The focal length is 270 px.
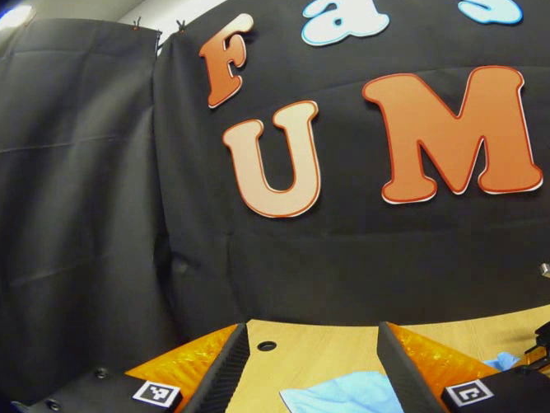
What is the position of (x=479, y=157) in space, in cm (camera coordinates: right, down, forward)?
(41.4, -12.0, 41.4)

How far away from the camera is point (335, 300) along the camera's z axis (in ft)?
2.209

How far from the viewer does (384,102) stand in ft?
1.637

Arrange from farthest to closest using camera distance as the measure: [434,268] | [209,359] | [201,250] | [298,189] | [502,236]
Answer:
[201,250]
[298,189]
[434,268]
[502,236]
[209,359]

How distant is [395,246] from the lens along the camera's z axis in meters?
0.559

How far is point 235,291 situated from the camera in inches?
33.35

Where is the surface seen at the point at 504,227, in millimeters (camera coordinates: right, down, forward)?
(498, 48, 415)

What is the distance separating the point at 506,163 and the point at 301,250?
559 millimetres

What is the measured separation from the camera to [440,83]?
42.4 cm

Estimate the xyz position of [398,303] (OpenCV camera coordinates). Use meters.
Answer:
(0.316, 0.289, 0.587)

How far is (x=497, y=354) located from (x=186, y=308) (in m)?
0.980

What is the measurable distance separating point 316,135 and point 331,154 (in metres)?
0.064

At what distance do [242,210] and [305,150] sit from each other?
276mm

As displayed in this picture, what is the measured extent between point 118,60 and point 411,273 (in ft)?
4.305

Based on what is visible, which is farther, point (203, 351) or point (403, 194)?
point (403, 194)

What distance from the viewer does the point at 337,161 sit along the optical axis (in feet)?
1.930

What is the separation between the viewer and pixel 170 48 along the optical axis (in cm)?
86.0

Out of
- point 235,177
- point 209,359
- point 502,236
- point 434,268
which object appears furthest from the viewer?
point 235,177

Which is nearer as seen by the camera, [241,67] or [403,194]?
[403,194]

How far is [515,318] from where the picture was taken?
15.63 inches

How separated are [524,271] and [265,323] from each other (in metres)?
0.786

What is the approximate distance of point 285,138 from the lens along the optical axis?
25.58 inches
